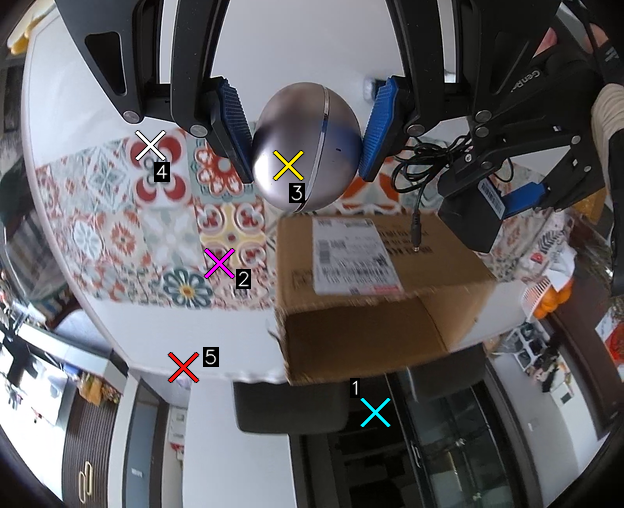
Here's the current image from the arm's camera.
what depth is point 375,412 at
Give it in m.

2.638 m.

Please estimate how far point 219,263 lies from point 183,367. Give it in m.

0.385 m.

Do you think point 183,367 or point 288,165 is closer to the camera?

Point 288,165.

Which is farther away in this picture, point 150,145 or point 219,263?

Point 219,263.

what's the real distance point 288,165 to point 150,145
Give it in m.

0.242 m.

